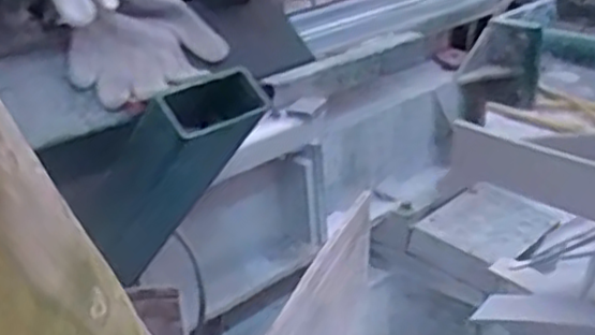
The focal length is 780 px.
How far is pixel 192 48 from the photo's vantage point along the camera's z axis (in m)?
0.751

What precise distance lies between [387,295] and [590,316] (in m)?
1.238

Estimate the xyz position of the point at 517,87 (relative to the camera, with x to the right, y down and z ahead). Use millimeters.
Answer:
(571, -207, 2013)

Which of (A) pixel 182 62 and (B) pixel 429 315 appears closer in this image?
(A) pixel 182 62

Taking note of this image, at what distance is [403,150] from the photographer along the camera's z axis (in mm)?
1804

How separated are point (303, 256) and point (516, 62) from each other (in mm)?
848

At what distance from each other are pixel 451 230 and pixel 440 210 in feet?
0.428

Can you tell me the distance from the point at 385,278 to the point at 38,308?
5.275ft

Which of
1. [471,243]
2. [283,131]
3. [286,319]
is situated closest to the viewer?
[286,319]

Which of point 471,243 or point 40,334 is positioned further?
point 471,243

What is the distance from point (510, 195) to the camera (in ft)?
6.277

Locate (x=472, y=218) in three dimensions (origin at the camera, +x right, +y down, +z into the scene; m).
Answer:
(0.409, 0.119, 1.813)

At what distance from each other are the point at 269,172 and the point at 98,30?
872mm

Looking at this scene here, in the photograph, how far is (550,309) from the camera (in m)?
0.593

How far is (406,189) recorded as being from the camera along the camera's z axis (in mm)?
1770

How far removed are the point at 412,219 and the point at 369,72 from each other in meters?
0.348

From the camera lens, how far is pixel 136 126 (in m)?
0.685

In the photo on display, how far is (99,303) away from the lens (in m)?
0.256

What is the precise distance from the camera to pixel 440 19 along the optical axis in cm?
178.6

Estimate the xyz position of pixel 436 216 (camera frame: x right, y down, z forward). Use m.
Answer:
(0.318, 0.111, 1.770)

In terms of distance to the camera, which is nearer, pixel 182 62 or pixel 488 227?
pixel 182 62

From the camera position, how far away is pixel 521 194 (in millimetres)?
1879

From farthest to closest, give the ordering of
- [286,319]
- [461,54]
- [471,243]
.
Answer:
1. [461,54]
2. [471,243]
3. [286,319]
